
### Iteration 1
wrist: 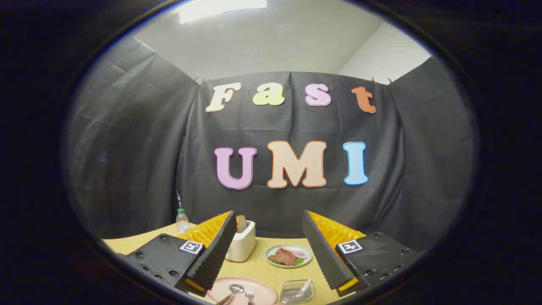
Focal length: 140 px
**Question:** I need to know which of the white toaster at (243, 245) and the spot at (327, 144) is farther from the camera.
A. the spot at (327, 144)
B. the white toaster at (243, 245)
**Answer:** A.

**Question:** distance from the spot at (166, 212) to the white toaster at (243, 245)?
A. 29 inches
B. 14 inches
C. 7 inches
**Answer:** A.


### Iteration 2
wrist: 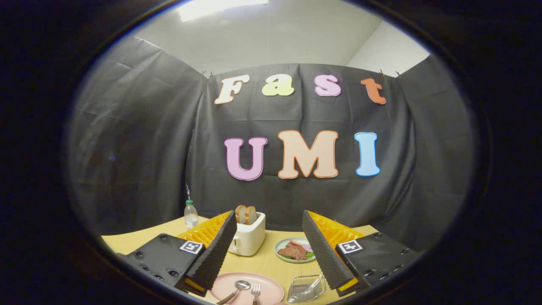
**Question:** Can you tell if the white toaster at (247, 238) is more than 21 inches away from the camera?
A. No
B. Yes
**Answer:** A.


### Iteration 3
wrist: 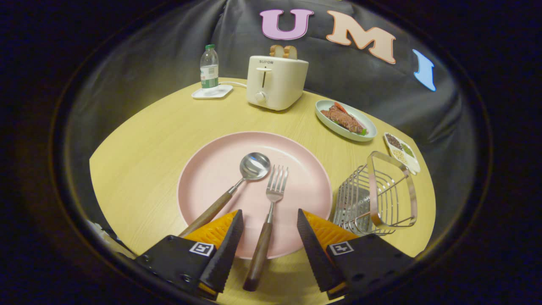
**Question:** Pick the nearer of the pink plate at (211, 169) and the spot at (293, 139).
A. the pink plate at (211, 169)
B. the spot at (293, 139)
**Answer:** A.

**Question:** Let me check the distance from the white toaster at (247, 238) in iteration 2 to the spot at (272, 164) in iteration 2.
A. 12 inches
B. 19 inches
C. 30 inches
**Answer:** B.

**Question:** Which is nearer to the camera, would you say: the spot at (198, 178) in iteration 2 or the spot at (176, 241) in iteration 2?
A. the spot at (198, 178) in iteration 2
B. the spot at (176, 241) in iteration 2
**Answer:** B.

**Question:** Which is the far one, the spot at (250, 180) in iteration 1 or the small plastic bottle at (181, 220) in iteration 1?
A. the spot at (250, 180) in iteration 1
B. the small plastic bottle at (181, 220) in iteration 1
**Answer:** A.

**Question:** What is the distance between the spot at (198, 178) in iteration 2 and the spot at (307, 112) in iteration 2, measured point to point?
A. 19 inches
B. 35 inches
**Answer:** B.

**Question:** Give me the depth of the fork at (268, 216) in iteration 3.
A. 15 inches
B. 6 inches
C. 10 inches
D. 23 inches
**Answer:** B.

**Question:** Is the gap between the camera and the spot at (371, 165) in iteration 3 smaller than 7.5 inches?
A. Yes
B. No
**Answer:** A.

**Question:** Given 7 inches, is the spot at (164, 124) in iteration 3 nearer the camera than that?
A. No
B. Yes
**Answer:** A.

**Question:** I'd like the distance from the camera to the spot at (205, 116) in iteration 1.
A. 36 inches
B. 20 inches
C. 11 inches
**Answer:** A.

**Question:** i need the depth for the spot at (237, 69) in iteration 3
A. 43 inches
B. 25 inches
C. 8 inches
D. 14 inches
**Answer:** B.

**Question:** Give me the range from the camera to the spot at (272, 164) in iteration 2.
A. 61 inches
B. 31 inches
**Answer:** B.

